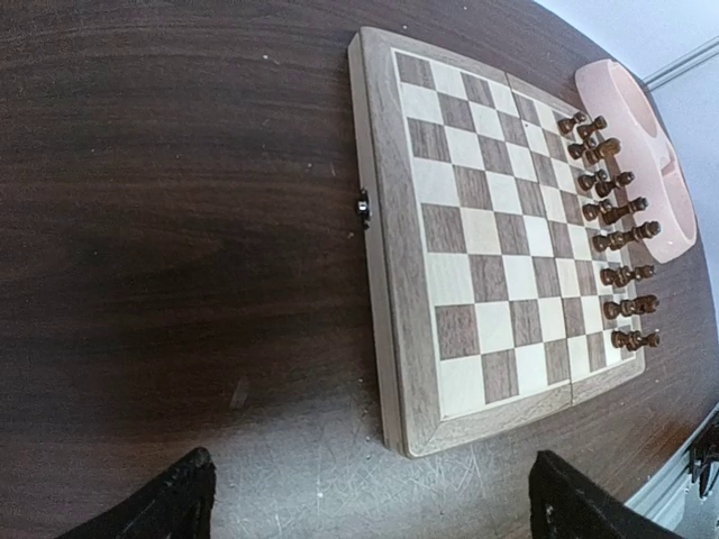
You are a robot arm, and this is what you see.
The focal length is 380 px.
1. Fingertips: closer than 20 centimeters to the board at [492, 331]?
yes
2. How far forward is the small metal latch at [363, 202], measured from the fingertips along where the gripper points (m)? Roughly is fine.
roughly 0.16 meters
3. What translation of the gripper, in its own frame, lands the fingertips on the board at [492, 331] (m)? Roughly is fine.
right: 0.07 meters, then down: 0.03 meters, then forward: 0.13 meters
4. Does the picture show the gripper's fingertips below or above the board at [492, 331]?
below
